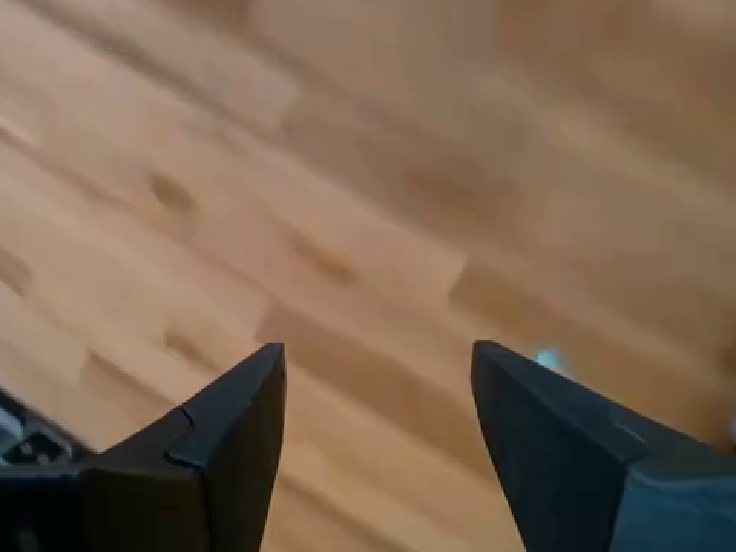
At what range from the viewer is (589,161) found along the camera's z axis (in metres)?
0.29

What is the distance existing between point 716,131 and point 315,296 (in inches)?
9.89

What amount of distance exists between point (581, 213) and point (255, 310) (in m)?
0.22

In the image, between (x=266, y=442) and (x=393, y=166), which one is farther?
(x=393, y=166)

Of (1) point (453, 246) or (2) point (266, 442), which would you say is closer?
(2) point (266, 442)

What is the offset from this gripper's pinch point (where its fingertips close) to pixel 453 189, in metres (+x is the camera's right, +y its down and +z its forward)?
(0.047, -0.072, 0.199)

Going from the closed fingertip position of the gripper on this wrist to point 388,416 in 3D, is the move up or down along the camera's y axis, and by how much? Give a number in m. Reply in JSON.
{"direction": "down", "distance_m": 0.082}

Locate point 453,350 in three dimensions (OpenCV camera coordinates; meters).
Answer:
(0.056, 0.050, 0.336)

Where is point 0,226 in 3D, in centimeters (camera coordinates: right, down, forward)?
(-29.9, -4.1, 38.4)

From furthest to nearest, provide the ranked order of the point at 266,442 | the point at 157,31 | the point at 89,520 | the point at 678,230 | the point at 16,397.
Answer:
the point at 16,397 > the point at 157,31 > the point at 678,230 > the point at 266,442 > the point at 89,520

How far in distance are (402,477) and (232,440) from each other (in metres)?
0.33

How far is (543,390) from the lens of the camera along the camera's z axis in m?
0.08

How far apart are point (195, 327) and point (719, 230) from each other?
1.129 feet

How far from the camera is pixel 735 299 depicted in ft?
0.97

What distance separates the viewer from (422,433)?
35.7cm

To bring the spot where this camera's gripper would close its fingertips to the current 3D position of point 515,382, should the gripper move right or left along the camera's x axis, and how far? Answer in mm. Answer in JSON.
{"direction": "right", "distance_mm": 21}

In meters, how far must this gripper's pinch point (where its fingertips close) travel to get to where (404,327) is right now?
0.23

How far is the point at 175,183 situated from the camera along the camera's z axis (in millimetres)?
343

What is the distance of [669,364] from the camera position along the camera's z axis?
31.2cm

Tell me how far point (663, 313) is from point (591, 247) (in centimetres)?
5.8

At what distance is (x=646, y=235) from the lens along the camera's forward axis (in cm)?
29.5

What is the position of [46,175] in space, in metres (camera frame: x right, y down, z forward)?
(-0.245, -0.077, 0.363)

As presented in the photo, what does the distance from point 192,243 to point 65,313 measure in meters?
0.14

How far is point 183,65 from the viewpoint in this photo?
1.050 feet

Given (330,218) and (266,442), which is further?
(330,218)

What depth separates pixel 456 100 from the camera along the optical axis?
0.966 feet

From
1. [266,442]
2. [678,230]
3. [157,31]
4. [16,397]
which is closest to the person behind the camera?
[266,442]
